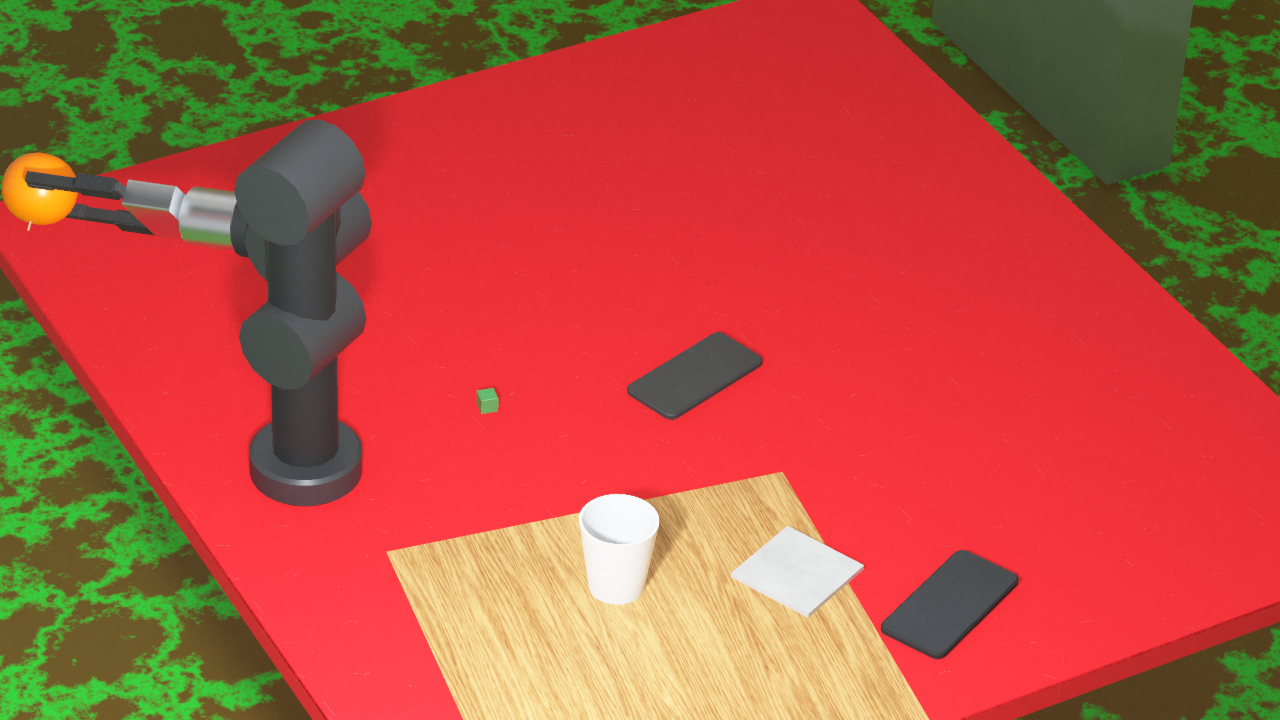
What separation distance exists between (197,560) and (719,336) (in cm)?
94.4

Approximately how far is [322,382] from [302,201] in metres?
0.250

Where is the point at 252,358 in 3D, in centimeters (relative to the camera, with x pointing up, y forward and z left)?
(0.2, 392.8, 38.8)

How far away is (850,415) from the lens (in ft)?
13.644

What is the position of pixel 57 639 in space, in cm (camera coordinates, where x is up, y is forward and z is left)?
(-33.9, 476.3, 70.7)

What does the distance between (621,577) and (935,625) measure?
31.5cm

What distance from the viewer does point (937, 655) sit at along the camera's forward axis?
3.855 metres

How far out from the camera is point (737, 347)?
13.883ft

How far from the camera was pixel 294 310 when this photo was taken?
12.736ft

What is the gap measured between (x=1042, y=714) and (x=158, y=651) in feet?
3.509

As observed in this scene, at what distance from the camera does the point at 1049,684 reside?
12.590 ft

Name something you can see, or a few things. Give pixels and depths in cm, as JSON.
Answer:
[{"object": "phone", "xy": [949, 604], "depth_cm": 391.3}, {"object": "cup", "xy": [617, 546], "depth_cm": 384.5}]

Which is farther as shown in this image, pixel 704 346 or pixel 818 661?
pixel 704 346

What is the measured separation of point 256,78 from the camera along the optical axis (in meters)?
5.733

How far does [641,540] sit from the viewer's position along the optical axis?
12.640 ft

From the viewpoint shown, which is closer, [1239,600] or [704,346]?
[1239,600]

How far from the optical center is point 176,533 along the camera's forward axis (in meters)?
4.926
